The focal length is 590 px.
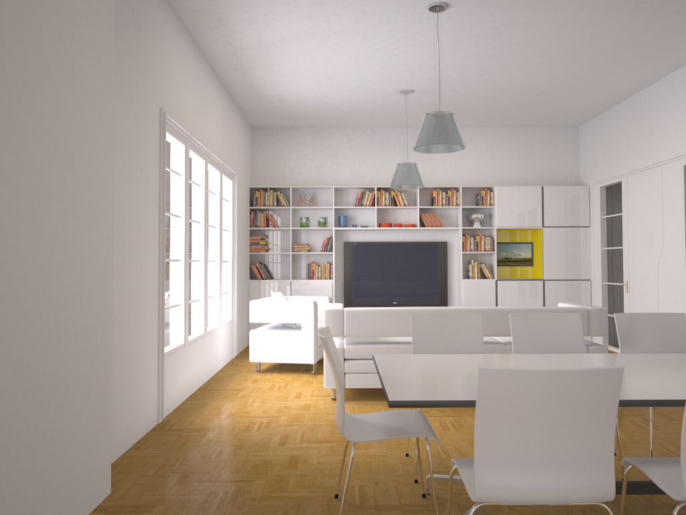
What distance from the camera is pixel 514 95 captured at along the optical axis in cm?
793

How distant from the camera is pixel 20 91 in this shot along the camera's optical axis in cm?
237

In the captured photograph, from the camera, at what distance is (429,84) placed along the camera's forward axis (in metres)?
7.42

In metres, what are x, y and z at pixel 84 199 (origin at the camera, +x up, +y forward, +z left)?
(0.23, 2.96, 1.29)

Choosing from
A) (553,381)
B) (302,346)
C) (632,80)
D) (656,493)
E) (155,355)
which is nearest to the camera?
(553,381)

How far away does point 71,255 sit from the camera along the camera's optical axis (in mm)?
2815

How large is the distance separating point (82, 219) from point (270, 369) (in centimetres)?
453

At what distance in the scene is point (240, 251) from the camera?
862 cm

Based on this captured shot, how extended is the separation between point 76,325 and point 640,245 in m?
7.12

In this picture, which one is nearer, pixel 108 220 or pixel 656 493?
pixel 656 493

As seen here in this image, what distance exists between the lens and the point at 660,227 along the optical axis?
7257 millimetres

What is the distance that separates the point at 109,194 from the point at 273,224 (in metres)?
6.08

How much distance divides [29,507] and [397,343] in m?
3.56

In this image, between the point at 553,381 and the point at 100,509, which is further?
the point at 100,509

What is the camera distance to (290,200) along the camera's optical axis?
30.6 feet

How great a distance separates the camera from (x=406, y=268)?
374 inches

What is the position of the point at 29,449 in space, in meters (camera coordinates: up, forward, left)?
(-0.84, 2.43, 1.28)

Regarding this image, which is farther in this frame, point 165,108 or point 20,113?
point 165,108

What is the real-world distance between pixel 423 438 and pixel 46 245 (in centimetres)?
289

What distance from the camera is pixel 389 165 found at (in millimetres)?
9721

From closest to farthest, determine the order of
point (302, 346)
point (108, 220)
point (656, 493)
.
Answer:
point (656, 493)
point (108, 220)
point (302, 346)

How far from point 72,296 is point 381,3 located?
3.64 m

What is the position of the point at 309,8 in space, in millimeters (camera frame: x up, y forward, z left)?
(2073, 5208, 297)
